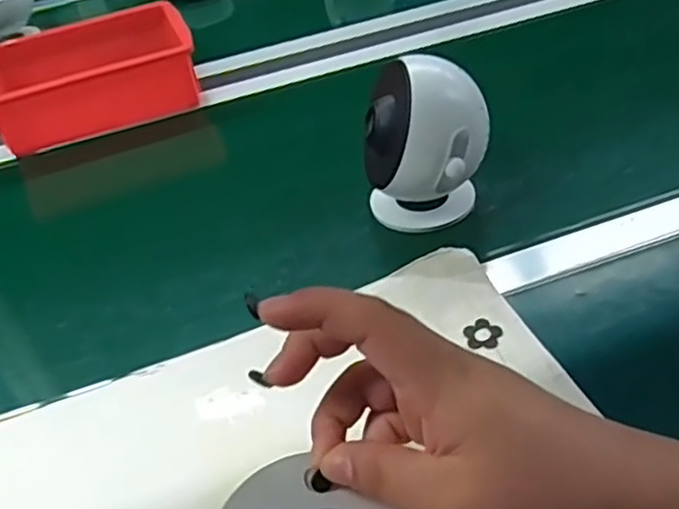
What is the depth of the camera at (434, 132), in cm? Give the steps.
Edges: (425, 53), (425, 232)
True size ≈ 14.9 cm
Apparent size = 232 - 53 = 179 px
Focal length ≈ 680 px
Depth = focal length · true size / apparent size = 680 · 14.9 / 179 = 56.6 cm
